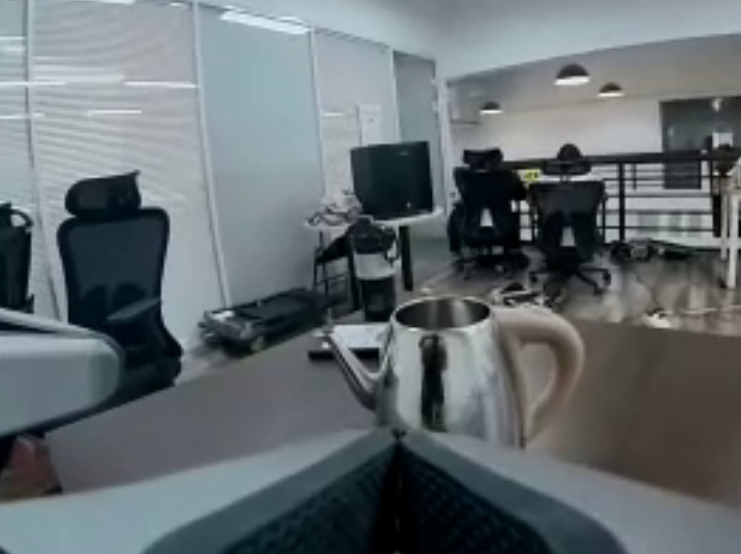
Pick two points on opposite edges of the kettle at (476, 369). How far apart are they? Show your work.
True size: about 25.2 cm
Edges: (328, 347), (575, 384)
Apparent size = sqrt((575 - 328)^2 + (384 - 347)^2) = 250 px
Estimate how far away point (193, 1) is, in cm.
260.2
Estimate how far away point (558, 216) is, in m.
2.868
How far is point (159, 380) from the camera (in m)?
1.281
